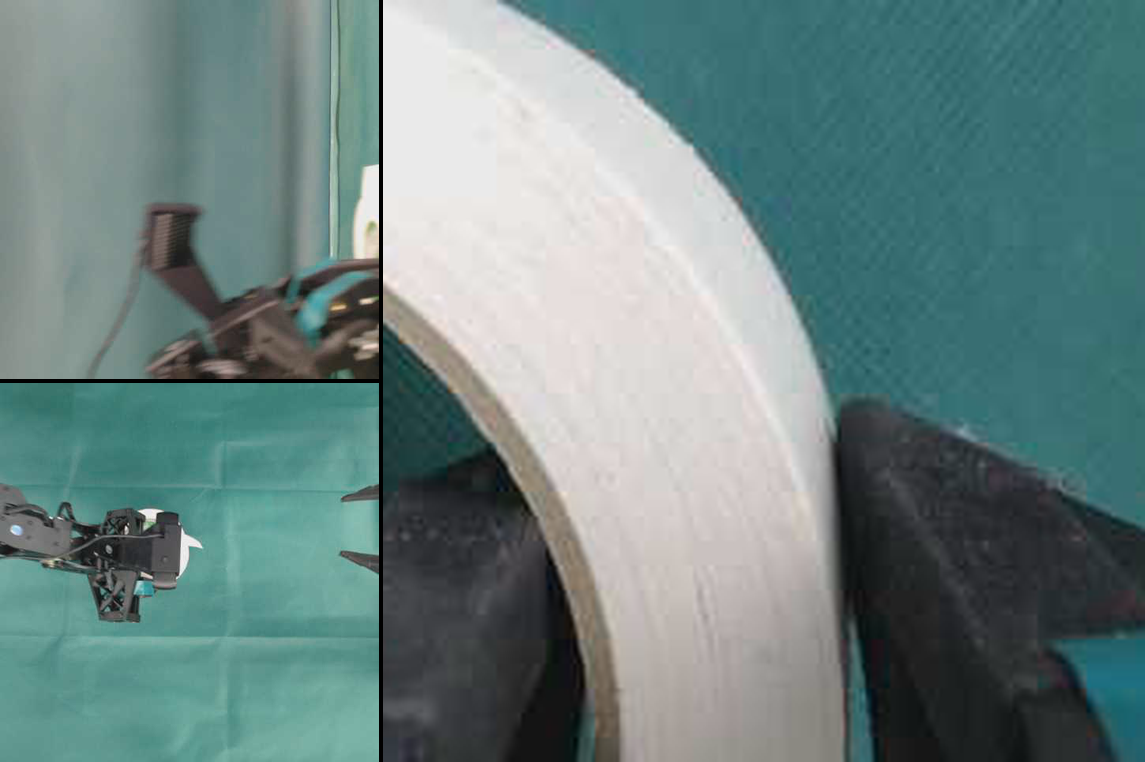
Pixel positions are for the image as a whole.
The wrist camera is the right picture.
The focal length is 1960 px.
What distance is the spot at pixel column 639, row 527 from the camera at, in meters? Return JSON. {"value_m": 0.119}
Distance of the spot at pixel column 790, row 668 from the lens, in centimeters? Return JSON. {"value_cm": 12.3}
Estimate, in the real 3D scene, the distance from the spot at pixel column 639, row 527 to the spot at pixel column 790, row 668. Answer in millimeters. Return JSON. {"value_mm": 13}
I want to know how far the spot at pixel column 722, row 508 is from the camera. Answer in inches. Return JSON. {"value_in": 4.7}
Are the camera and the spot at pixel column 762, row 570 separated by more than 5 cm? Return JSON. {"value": true}
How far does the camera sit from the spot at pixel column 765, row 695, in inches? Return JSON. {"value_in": 4.9}
